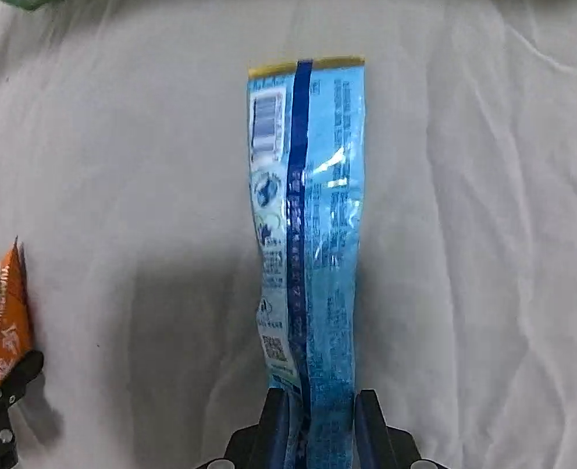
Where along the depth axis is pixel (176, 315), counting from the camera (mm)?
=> Around 129 mm.
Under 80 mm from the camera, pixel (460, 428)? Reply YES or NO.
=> NO.
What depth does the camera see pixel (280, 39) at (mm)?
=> Around 119 mm.
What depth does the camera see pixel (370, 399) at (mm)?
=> Around 92 mm.
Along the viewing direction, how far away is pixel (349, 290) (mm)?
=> Around 98 mm.
